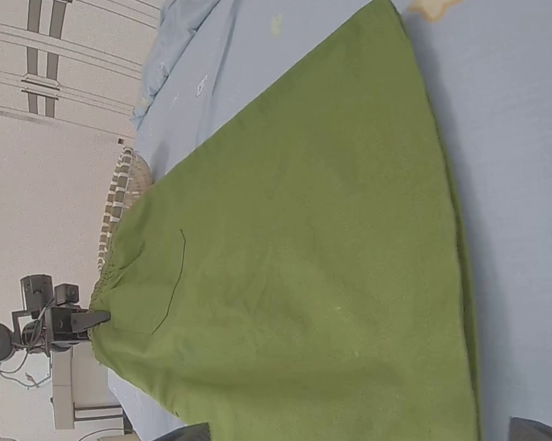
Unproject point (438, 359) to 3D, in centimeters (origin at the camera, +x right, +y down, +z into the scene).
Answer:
(6.1, 5.3, 10.5)

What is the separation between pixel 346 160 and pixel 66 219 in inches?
124.54

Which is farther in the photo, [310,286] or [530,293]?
[310,286]

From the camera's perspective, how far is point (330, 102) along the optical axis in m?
0.184

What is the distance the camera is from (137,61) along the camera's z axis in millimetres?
1613

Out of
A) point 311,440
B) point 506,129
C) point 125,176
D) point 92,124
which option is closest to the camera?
point 506,129

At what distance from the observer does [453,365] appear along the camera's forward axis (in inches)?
3.95

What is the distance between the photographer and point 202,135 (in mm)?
452

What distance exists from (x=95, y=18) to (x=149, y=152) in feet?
3.369

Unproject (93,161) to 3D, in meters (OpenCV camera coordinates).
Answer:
(-1.535, -0.516, 2.626)

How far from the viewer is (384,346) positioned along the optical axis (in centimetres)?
12.1

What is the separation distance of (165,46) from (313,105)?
0.909 meters

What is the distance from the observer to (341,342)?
0.459 feet

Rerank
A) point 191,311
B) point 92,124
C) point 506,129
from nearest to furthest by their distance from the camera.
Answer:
point 506,129 < point 191,311 < point 92,124

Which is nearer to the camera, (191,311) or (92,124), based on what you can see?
(191,311)

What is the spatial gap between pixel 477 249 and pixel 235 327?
0.156 m

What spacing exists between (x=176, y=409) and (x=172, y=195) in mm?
223

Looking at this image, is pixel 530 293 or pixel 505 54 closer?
pixel 530 293

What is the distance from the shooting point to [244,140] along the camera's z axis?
9.76 inches

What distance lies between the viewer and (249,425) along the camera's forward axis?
0.548ft

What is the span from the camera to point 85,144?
239.1 cm

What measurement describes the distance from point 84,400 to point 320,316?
3.492 metres

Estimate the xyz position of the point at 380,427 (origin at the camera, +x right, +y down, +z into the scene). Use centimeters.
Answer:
(4.0, 8.4, 10.9)
